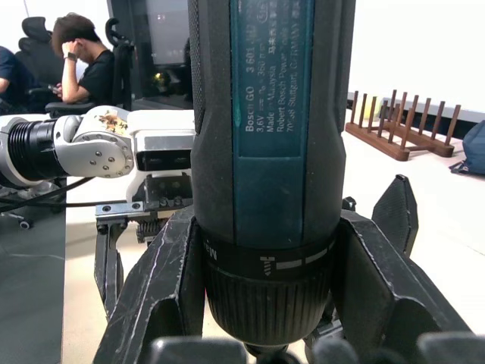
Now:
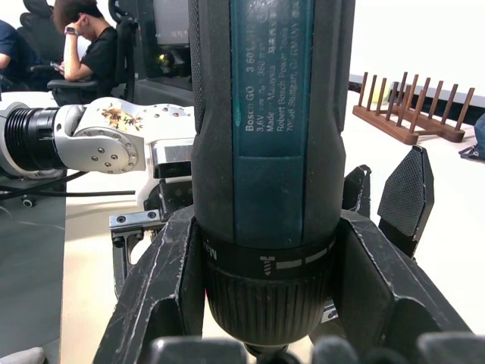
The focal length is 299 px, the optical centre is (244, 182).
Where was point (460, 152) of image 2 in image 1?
[450, 167]
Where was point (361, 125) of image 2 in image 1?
[353, 142]
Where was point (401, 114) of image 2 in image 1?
[392, 131]
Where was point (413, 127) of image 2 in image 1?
[404, 143]
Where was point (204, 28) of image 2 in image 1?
on the gripper
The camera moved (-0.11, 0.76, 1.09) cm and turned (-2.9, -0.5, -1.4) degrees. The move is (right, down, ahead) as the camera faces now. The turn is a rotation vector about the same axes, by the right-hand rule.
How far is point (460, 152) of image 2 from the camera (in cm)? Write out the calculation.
Same point in image 1: (450, 167)
Lens distortion: small
Without the rotation = (450, 167) rotated by (2.9, 0.5, 1.4) degrees = (455, 157)
Shift in x = 455 − 460 = -5 px, too small to triangulate
Estimated depth ≈ 49.9 cm
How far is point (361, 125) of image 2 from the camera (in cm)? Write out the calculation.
Same point in image 1: (353, 142)
Lens distortion: small
Without the rotation = (353, 142) rotated by (2.9, 0.5, 1.4) degrees = (358, 129)
Shift in y = 129 − 125 = 4 px, too small to triangulate
Estimated depth ≈ 63.3 cm
